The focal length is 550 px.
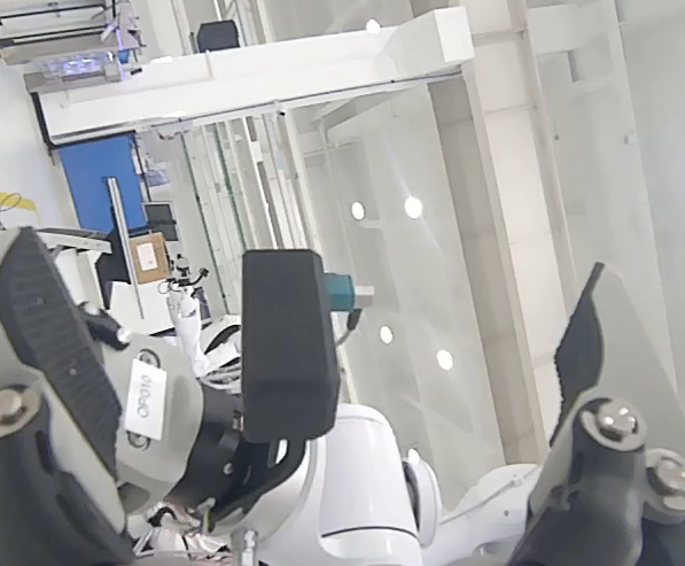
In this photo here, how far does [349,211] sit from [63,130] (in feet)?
8.651

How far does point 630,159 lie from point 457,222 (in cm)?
130.1

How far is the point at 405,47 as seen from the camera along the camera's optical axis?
12.206ft

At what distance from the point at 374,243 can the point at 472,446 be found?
1997 mm

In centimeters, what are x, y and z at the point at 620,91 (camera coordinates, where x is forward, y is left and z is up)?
(331.0, -168.9, 116.5)

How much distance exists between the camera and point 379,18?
4123mm

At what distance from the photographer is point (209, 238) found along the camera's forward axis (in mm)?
5430

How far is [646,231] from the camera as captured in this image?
3.421 meters

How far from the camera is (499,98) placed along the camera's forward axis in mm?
3674

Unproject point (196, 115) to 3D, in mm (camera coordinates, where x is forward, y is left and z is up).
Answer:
(3835, 1045, 1207)

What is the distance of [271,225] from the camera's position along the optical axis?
5.446m

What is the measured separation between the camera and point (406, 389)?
215.85 inches

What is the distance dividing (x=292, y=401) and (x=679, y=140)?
3583 millimetres

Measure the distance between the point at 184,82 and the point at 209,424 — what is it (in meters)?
3.997

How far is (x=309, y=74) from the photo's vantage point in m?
3.777

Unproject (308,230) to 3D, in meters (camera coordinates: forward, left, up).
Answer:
(5.497, 0.339, 0.532)

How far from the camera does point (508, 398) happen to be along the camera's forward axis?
4410 mm
